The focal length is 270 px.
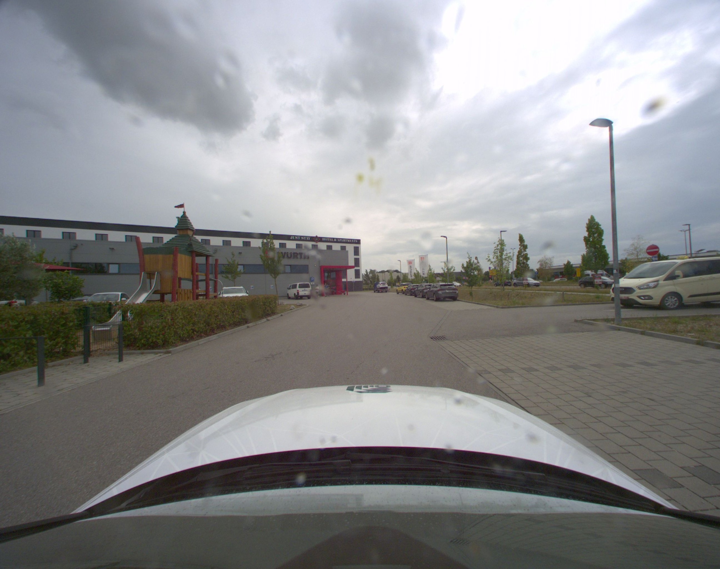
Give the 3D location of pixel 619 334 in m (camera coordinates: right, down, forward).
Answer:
(6.38, 1.28, 6.76)

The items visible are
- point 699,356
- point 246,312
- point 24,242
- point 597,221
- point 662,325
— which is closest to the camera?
point 699,356

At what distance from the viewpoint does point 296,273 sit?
3725 centimetres

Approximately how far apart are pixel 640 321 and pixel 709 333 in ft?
6.44

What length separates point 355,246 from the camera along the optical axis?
76099mm

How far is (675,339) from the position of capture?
5956 millimetres

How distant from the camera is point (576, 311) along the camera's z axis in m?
11.3

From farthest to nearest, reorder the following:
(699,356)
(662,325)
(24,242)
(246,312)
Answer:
(246,312), (662,325), (24,242), (699,356)

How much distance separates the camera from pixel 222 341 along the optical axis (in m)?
7.64

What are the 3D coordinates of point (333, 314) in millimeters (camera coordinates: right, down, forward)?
(-1615, 1632, 13898)

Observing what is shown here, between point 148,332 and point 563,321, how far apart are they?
12.2 metres

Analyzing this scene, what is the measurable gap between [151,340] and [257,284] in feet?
96.6

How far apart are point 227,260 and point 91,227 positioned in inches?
1565

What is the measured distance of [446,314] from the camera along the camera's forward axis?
12.8m

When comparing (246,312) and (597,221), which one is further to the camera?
(597,221)

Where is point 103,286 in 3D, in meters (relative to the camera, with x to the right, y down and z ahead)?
(-26.48, 0.38, 27.27)

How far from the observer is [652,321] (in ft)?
26.1

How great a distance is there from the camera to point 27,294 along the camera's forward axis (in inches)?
227

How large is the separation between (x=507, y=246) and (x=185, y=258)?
76.2ft

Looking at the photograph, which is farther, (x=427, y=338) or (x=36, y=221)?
(x=36, y=221)

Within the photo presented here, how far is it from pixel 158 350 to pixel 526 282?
126ft

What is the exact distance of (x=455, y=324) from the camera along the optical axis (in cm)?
953
